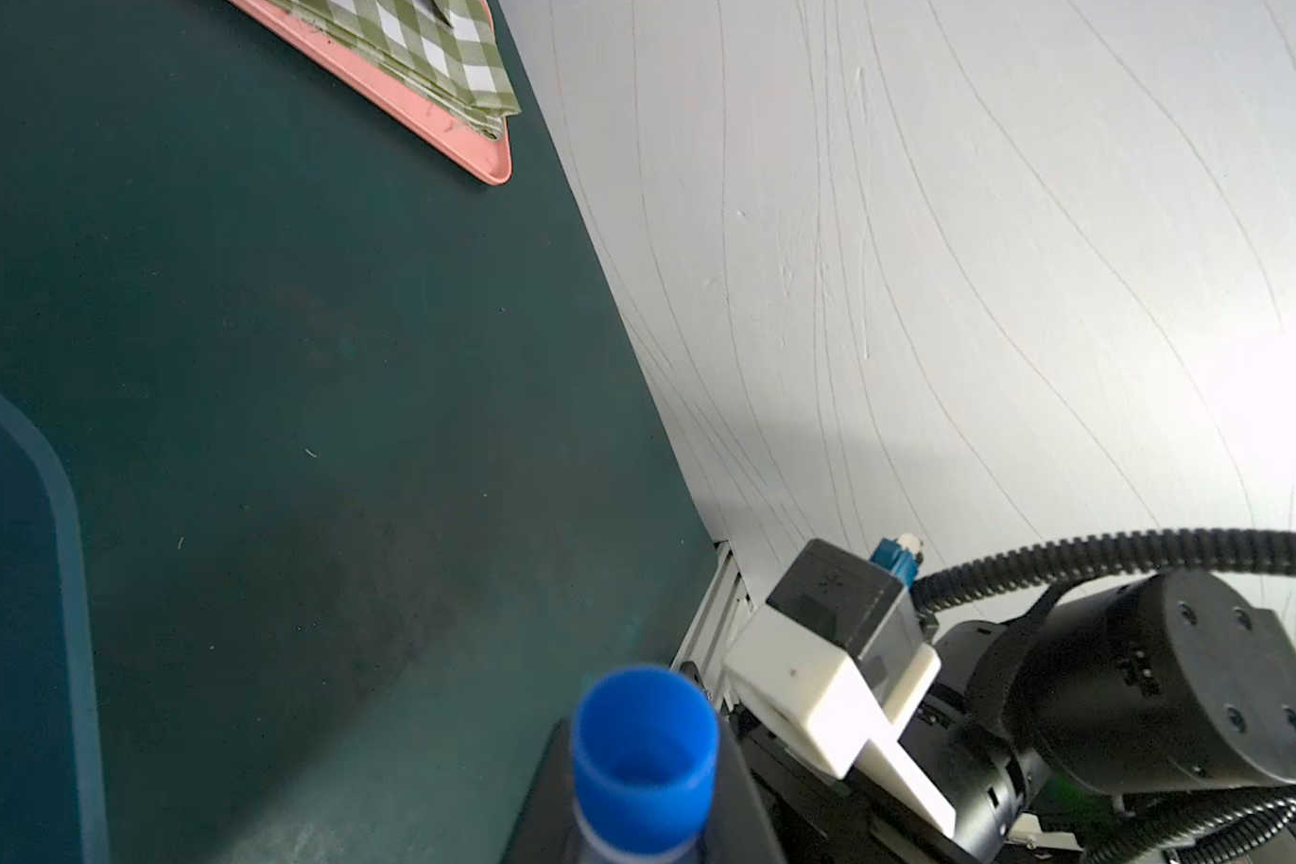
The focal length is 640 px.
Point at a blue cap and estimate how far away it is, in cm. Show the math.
Pixel: (654, 698)
Edge pixels: (572, 760), (715, 760)
Size in the image = 715 − 572 = 143 px
Physical size ≈ 1.5 cm
Distance from the camera = focal length × physical size ÷ size in the image = 640 × 1.5 ÷ 143 = 6.7 cm
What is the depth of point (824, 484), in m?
0.706
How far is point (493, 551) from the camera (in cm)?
41.4
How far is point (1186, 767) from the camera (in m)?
0.189
